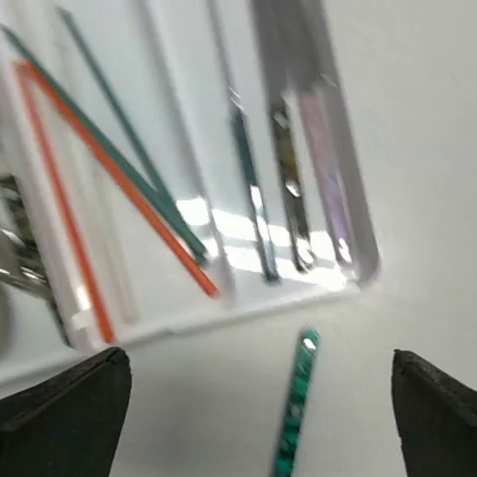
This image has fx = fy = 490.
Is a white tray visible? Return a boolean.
True

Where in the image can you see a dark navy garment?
Can't see any dark navy garment.

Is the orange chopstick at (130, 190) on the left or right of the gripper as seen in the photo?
Left.

